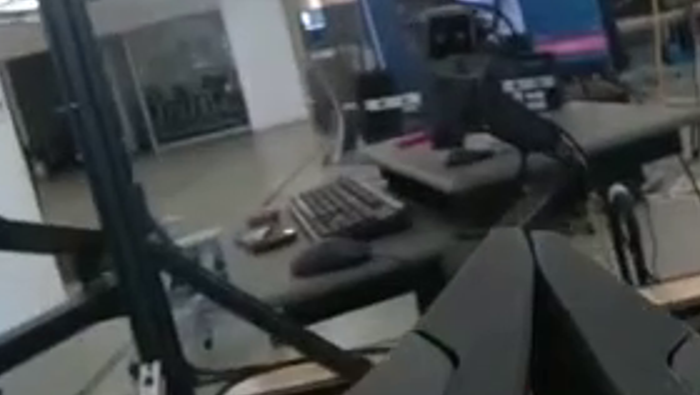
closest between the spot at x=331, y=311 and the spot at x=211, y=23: The spot at x=331, y=311.
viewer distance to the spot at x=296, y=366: 105 cm.
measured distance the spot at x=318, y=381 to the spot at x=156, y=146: 450 cm.
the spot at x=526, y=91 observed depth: 76 cm.
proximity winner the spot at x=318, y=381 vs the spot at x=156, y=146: The spot at x=318, y=381.
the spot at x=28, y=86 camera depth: 509 cm.
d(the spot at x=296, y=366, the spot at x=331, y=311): 13 cm.
